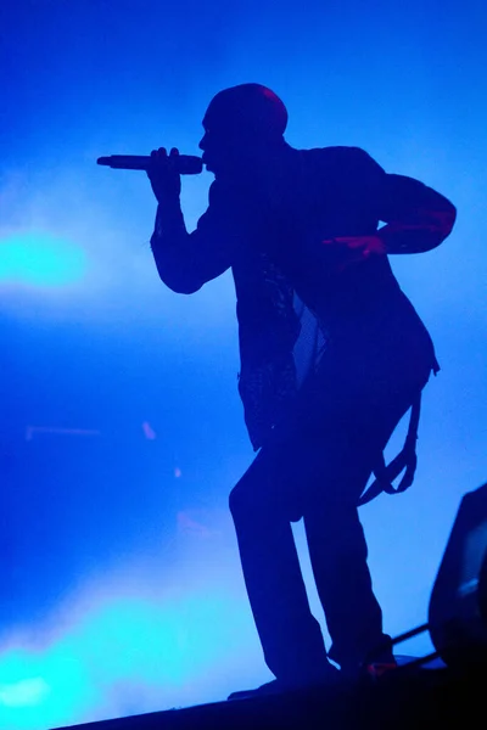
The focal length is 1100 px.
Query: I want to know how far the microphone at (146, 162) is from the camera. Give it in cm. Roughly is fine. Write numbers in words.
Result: three hundred six centimetres
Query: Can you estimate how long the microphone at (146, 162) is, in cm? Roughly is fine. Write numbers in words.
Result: thirty centimetres
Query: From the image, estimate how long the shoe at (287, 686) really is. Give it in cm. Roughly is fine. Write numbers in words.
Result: twenty-five centimetres
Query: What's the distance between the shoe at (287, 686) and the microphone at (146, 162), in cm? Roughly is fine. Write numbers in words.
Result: one hundred forty-eight centimetres
